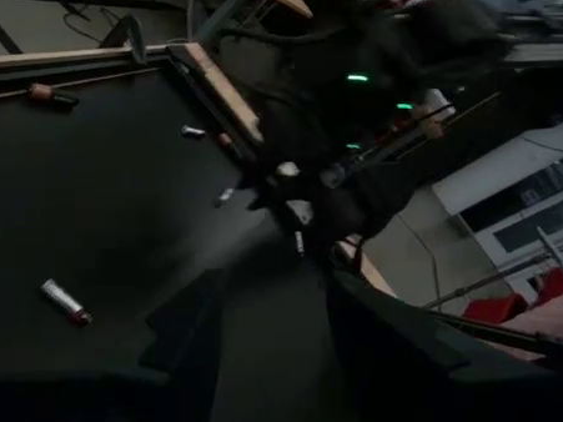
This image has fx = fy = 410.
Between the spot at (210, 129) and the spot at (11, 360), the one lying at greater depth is the spot at (210, 129).
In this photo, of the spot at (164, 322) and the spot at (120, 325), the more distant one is the spot at (120, 325).
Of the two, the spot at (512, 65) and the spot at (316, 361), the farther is the spot at (316, 361).
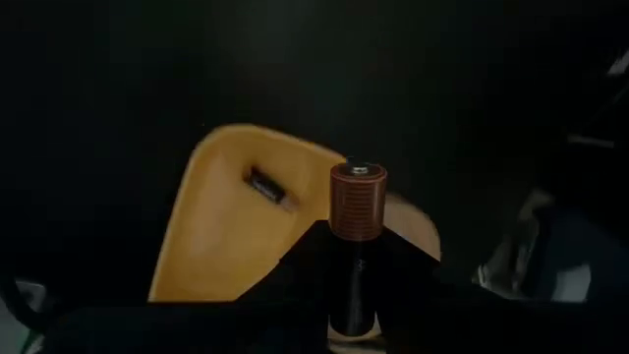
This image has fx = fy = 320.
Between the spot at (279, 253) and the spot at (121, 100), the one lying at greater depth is the spot at (279, 253).
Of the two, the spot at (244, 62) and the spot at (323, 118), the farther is the spot at (323, 118).
